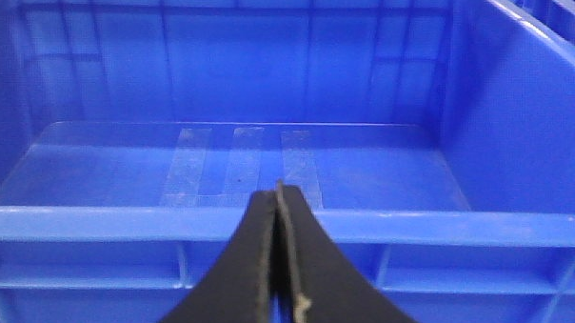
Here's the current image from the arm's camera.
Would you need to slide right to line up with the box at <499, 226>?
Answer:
yes
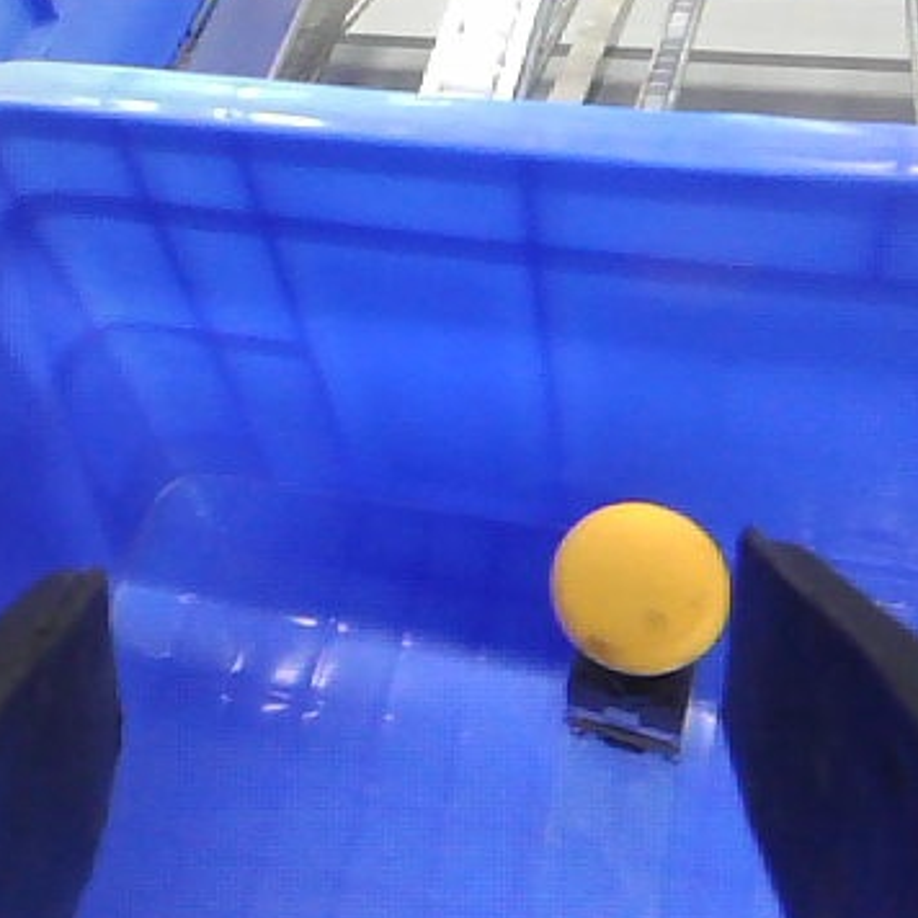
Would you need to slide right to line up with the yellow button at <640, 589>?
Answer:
yes
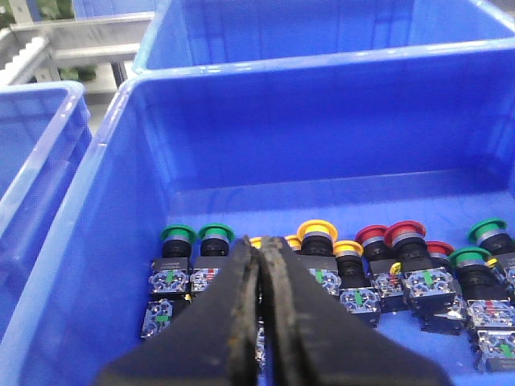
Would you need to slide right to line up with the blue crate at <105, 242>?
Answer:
no
